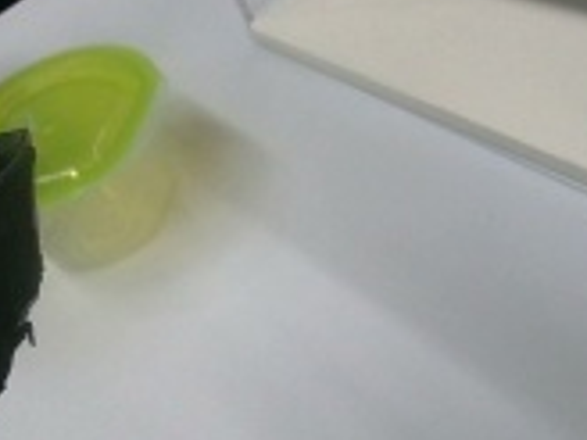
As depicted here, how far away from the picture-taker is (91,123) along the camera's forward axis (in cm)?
34.0

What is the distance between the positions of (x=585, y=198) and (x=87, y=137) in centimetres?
20.5

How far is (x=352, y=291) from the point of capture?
1.006 ft

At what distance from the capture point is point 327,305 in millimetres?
305

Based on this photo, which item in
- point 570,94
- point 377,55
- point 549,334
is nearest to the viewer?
point 549,334

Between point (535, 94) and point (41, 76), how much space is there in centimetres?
22.6

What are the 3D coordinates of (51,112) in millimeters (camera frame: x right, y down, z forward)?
(-112, -50, 351)

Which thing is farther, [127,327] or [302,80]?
[302,80]

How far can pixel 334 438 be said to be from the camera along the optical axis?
270 mm

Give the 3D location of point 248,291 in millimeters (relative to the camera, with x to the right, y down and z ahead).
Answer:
(-19, 29, 322)

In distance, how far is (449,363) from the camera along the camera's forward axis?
10.83 inches

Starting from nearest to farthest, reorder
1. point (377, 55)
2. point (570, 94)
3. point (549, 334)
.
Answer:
point (549, 334), point (570, 94), point (377, 55)

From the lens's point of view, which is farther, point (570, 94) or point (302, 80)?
point (302, 80)

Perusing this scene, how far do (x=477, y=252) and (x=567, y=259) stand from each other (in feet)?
0.10

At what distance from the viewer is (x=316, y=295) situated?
310 millimetres

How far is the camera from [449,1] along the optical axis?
1.247 ft

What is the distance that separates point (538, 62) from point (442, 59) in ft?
0.14

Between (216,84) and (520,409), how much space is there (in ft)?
0.79

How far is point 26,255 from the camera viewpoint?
0.09m

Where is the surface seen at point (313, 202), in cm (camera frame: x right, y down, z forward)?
(0.8, -0.8, 34.3)

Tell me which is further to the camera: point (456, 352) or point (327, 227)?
point (327, 227)

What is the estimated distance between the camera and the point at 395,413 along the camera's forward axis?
0.27m
